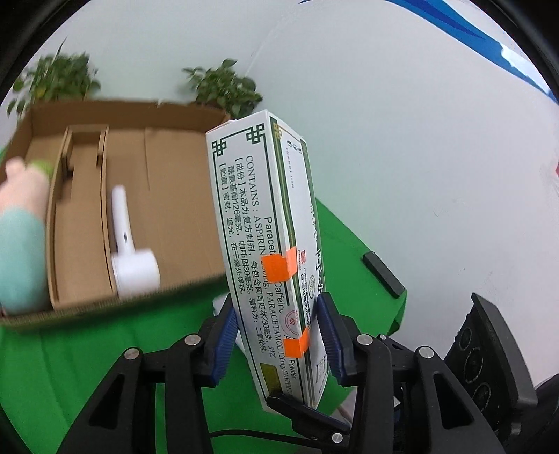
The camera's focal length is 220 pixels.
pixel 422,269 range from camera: 539 mm
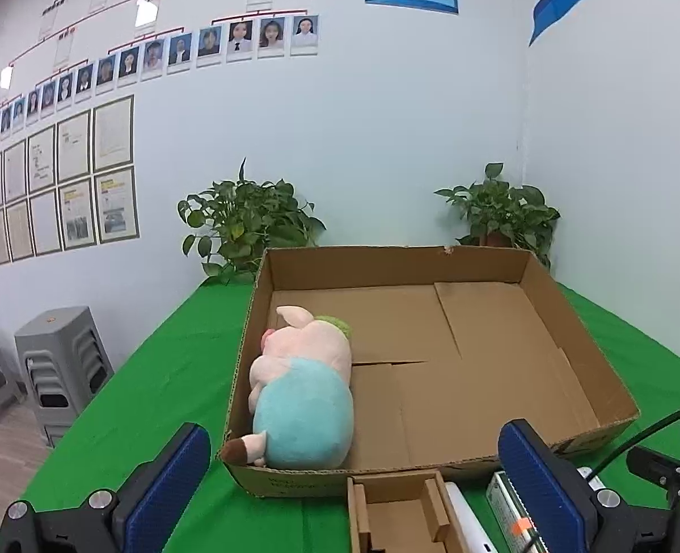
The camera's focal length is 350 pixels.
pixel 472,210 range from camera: 1124 mm
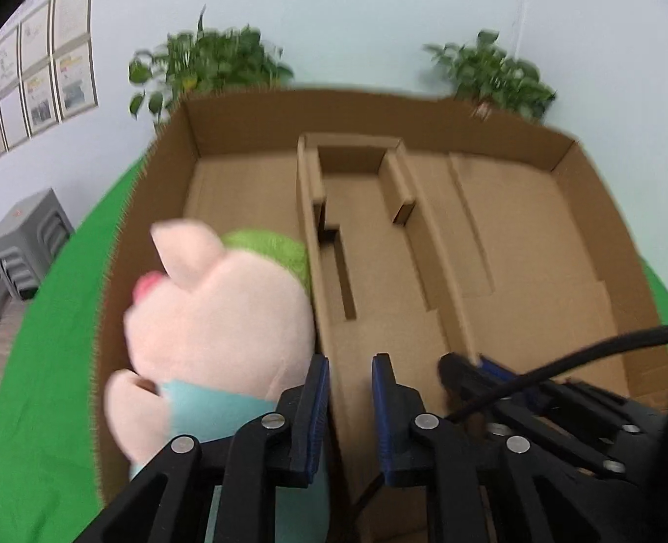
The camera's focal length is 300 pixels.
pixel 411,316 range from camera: 161 mm
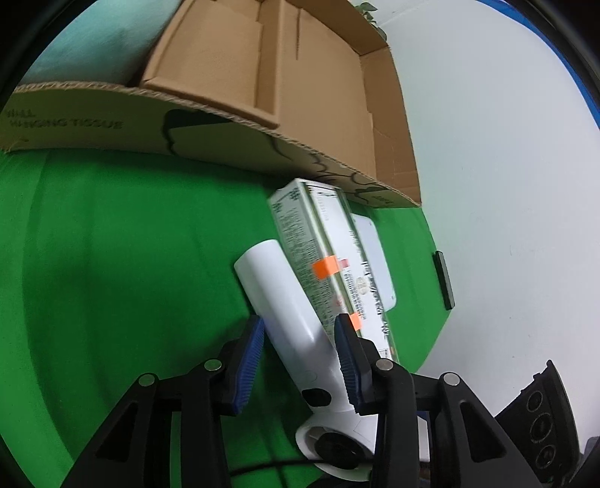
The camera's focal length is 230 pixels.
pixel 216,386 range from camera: 70 mm
